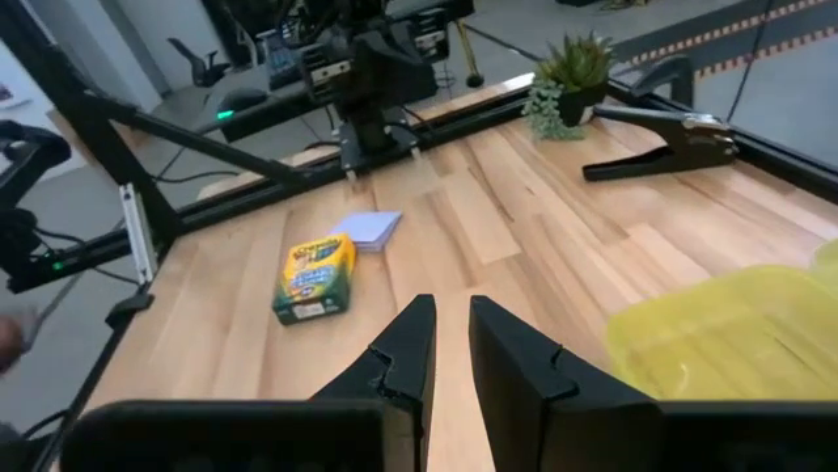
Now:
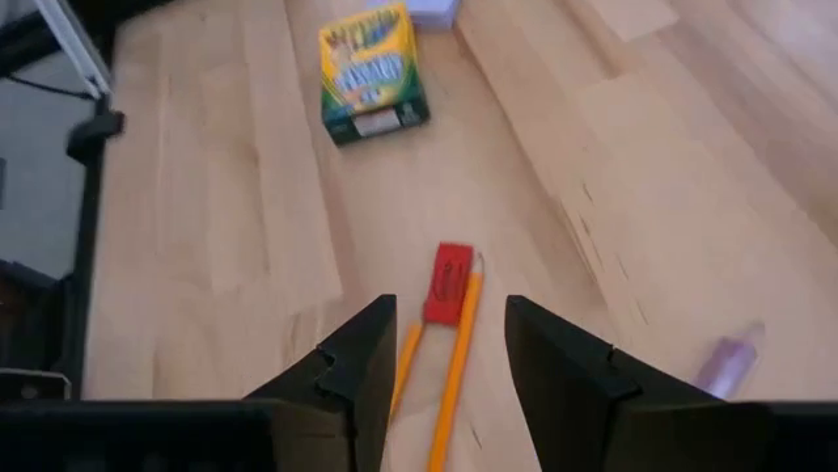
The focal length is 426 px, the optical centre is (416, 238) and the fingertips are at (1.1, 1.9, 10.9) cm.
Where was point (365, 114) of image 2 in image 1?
[301, 303]
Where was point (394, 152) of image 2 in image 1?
[317, 331]
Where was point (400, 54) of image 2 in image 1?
[334, 266]
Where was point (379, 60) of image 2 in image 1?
[320, 269]
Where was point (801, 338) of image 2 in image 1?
out of view
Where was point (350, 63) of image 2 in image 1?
[303, 270]
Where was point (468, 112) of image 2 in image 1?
[373, 306]
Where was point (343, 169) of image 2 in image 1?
[282, 342]
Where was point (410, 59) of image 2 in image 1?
[341, 270]
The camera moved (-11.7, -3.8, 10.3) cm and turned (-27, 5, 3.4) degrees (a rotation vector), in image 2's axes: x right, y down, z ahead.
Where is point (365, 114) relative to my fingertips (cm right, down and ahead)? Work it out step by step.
Match in image 1: (301, 303)
Lens distortion: small
Without the rotation = (301, 303) rotated by (27, -5, -3.4) degrees = (252, 104)
Parallax in x = 252 - 365 = -113 px
Pixels from centre = 252 - 416 = -164 px
Depth = (focal length * move right - pixels from centre * move ahead) / parallax = (426 * (-11.7) - (-164) * 10.3) / (-113) = (-4984.2 - (-1689.2)) / (-113) = -3295 / (-113) = 29.2 cm
Right of the camera = (x - centre x) * depth / focal length = (365 - 416) * 29.2 / 426 = -3.5 cm
Down from the camera = (y - centre y) * depth / focal length = (114 - 238) * 29.2 / 426 = -8.5 cm
From the fingertips = (right, down, depth) - fingertips = (-3.5, -8.5, 29.2) - (1.1, 1.9, 10.9) = (-4.6, -10.4, 18.3) cm
Between the fingers? no
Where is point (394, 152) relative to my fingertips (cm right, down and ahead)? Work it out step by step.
Match in image 1: (317, 331)
Lens distortion: small
Without the rotation = (317, 331) rotated by (27, -5, -3.4) degrees = (275, 133)
Parallax in x = 275 - 394 = -119 px
Pixels from centre = 275 - 416 = -141 px
Depth = (focal length * move right - pixels from centre * move ahead) / parallax = (426 * (-11.7) - (-141) * 10.3) / (-119) = (-4984.2 - (-1452.3)) / (-119) = -3531.9 / (-119) = 29.7 cm
Right of the camera = (x - centre x) * depth / focal length = (394 - 416) * 29.7 / 426 = -1.5 cm
Down from the camera = (y - centre y) * depth / focal length = (152 - 238) * 29.7 / 426 = -6.0 cm
From the fingertips = (right, down, depth) - fingertips = (-1.5, -6.0, 29.7) - (1.1, 1.9, 10.9) = (-2.6, -7.9, 18.8) cm
Between the fingers? no
